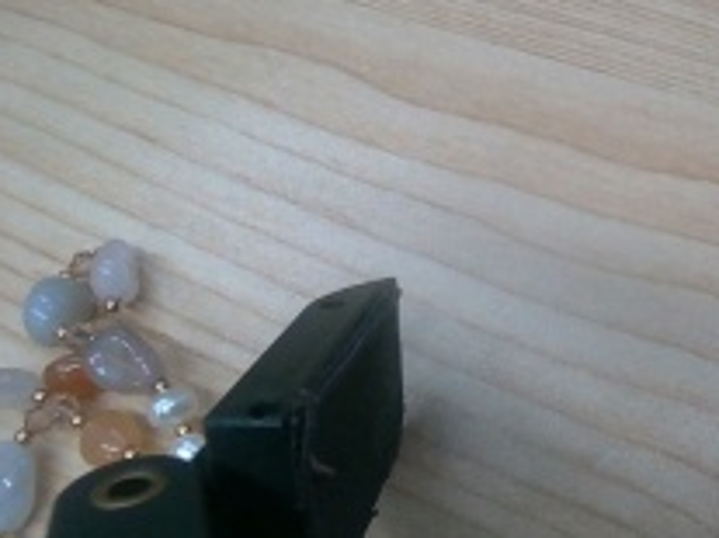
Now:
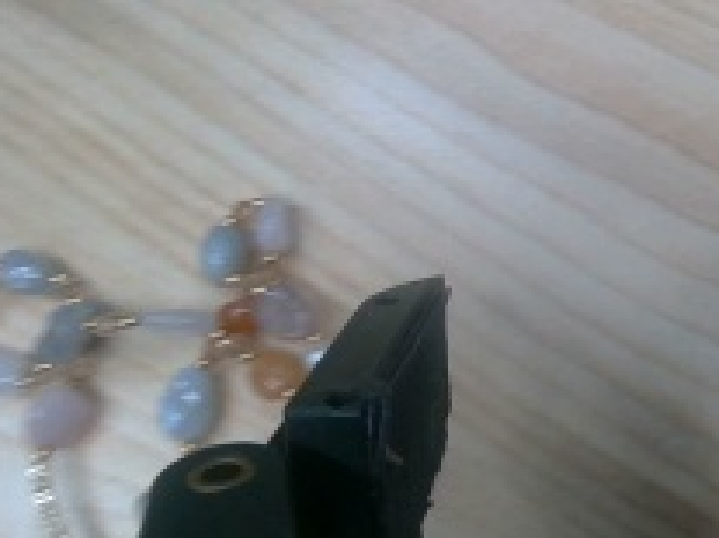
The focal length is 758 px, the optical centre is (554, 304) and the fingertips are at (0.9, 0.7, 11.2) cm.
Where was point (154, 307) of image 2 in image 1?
out of view
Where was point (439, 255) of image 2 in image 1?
[312, 284]
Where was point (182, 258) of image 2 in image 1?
[9, 326]
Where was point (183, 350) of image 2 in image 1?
out of view
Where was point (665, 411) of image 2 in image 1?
[593, 421]
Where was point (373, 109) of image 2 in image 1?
[236, 148]
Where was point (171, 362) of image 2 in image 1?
out of view
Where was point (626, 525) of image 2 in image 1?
out of view
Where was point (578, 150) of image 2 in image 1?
[463, 162]
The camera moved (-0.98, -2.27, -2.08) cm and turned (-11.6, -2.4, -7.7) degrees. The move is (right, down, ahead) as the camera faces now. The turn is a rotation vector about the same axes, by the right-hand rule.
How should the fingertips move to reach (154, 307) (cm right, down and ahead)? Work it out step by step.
Match in image 1: out of view, so can't triangulate
Depth by eye ≈ 13.4 cm
Right of the camera = (x - centre x) * depth / focal length = (154 - 554) * 13.4 / 758 = -7.1 cm
Down from the camera = (y - centre y) * depth / focal length = (307 - 304) * 13.4 / 758 = 0.1 cm
From the fingertips = (right, down, depth) - fingertips = (-7.1, 0.1, 13.4) - (0.9, 0.7, 11.2) = (-8.0, -0.6, 2.2) cm
Between the fingers? no
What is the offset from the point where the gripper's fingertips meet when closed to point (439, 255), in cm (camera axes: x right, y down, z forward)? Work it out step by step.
Match in image 1: (312, 284)
Lens distortion: small
Without the rotation = (312, 284) rotated by (11.6, 2.4, 7.7) degrees = (355, 98)
Disparity in y = 98 - 255 = -157 px
Pixels from centre = 98 - 304 = -206 px
Depth = (focal length * move down - pixels from centre * move ahead) / disparity = (758 * (-2.27) - (-206) * (-2.08)) / (-157) = (-1720.66 - 428.48) / (-157) = -2149.14 / (-157) = 13.7 cm
Right of the camera = (x - centre x) * depth / focal length = (439 - 554) * 13.7 / 758 = -2.1 cm
Down from the camera = (y - centre y) * depth / focal length = (255 - 304) * 13.7 / 758 = -0.9 cm
From the fingertips = (right, down, depth) - fingertips = (-2.1, -0.9, 13.7) - (0.9, 0.7, 11.2) = (-3.0, -1.6, 2.5) cm
Between the fingers? no
